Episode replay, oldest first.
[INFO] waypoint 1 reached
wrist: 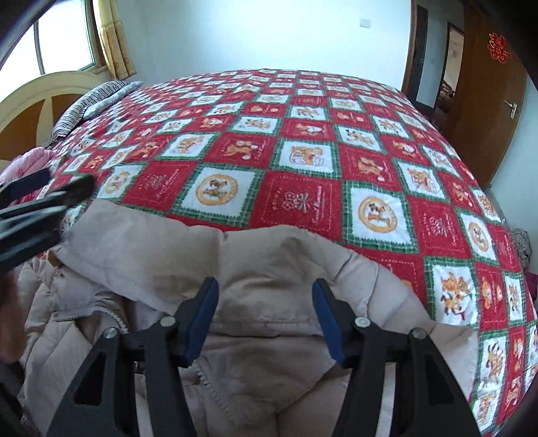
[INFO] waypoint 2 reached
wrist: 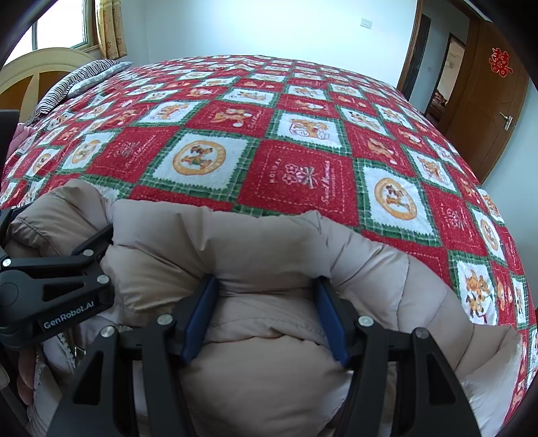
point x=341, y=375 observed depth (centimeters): 7.0
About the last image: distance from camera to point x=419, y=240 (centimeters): 13.8
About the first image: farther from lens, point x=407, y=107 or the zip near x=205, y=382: point x=407, y=107
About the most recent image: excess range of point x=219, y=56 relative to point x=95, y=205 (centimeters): 56.6
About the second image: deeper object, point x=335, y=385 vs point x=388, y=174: point x=388, y=174
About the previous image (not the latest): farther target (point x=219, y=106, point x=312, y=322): point x=219, y=106
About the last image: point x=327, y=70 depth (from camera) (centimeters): 58.8
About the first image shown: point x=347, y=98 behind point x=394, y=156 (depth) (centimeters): 17.7
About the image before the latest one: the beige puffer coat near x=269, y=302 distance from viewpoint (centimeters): 12.0
